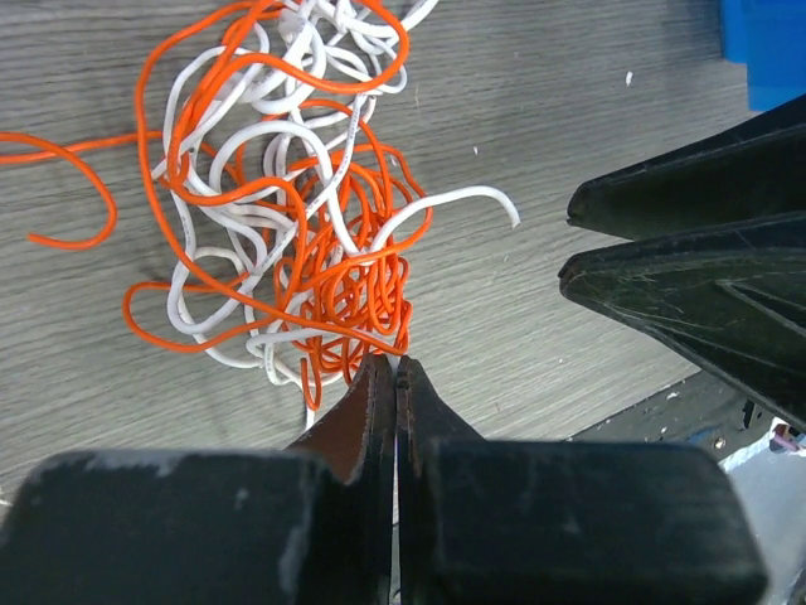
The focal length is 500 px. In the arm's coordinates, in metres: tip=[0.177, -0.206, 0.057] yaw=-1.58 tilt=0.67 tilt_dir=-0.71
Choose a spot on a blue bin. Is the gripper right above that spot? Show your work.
Blue bin: pixel (773, 22)
Going straight down, the gripper lands at: (340, 314)
Gap right in the picture ≈ 0.162 m
Gap up in the picture ≈ 0.103 m
Picture right, in the arm's axes = (cos(yaw), sin(yaw)) = (cos(-1.58), sin(-1.58)) = (-0.009, -1.000)
Picture up, in the arm's axes = (-sin(yaw), cos(yaw)) = (1.000, -0.009)
Move = gap right · picture right + gap up · picture up = 0.162 · (-0.009, -1.000) + 0.103 · (1.000, -0.009) = (0.102, -0.163) m
Target = tip + move = (0.177, -0.206) + (0.102, -0.163) = (0.279, -0.369) m
Length of the move = √(0.102² + (-0.163)²) = 0.192 m
Lined up (within 0.02 m)? 0.192 ≥ 0.02, so no
